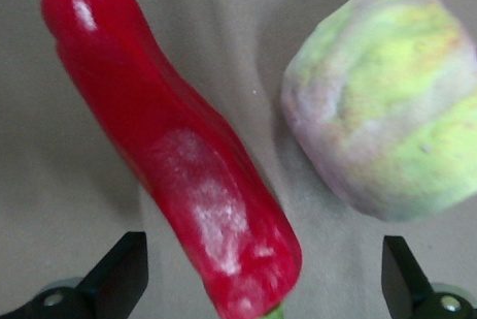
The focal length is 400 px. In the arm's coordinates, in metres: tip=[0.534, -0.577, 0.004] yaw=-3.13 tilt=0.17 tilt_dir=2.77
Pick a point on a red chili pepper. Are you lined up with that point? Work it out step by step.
Red chili pepper: at (178, 145)
Spot straight below the gripper: (265, 258)
Gap right in the image ≈ -0.027 m
Gap up in the image ≈ 0.058 m
Image right, in the arm's axes = (cos(yaw), sin(yaw)) = (cos(-3.13), sin(-3.13)) = (-1.000, -0.012)
Image up, in the arm's axes = (-sin(yaw), cos(yaw)) = (0.012, -1.000)
Move = gap right * image right + gap up * image up = -0.027 * (-1.000, -0.012) + 0.058 * (0.012, -1.000) = (0.028, -0.058) m
New position = tip + move = (0.534, -0.577) + (0.028, -0.058) = (0.562, -0.635) m
Distance to move = sqrt(0.028^2 + (-0.058)^2) = 0.064 m
Lined up (within 0.02 m)? 0.064 >= 0.02, so no
